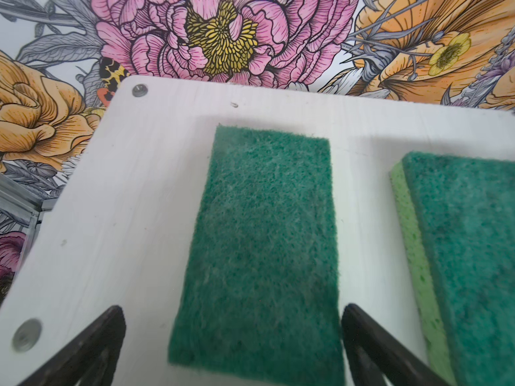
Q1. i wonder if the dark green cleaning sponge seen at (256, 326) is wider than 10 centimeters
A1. nope

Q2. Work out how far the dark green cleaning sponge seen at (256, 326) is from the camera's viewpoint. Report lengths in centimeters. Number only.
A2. 9.0

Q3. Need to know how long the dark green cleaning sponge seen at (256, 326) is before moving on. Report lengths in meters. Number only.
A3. 0.113

